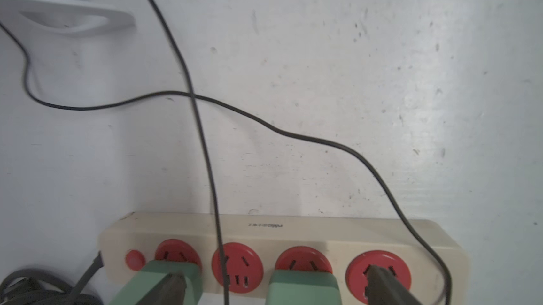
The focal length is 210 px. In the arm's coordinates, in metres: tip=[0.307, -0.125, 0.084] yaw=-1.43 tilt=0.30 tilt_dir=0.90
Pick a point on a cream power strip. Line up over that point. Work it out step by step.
Cream power strip: at (283, 229)
Where the gripper would land: (271, 202)
Offset right in the picture ≈ 0.010 m
Offset up in the picture ≈ -0.007 m
Picture right, in the arm's axes = (cos(yaw), sin(yaw)) = (cos(-1.43), sin(-1.43)) = (0.140, -0.990)
Picture up, in the arm's axes = (-sin(yaw), cos(yaw)) = (0.990, 0.140)
Move = offset right × picture right + offset up × picture up = 0.010 × (0.140, -0.990) + (-0.007) × (0.990, 0.140) = (-0.006, -0.011) m
New position = tip + move = (0.307, -0.125) + (-0.006, -0.011) = (0.301, -0.136) m
Length of the move = √((-0.006)² + (-0.011)²) = 0.013 m
Lined up already (within 0.02 m)? 0.013 < 0.02, so yes
